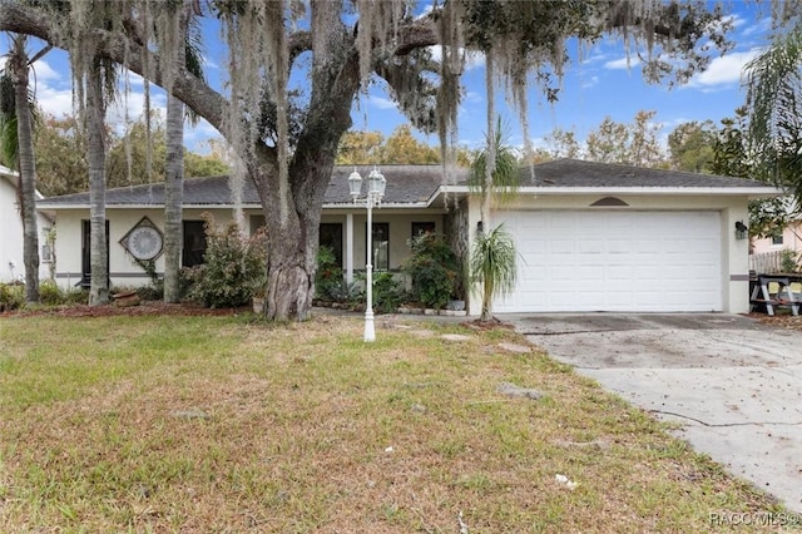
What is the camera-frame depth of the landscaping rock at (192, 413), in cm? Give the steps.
Edges: (172, 414), (208, 413)
True span across the line of sight: about 26.4 cm
Apparent span = sqrt((208 - 172)^2 + (414 - 413)^2) = 36 px
Focal length: about 480 px
Depth = focal length * true span / apparent span = 480 * 26.4 / 36 = 352.0 cm
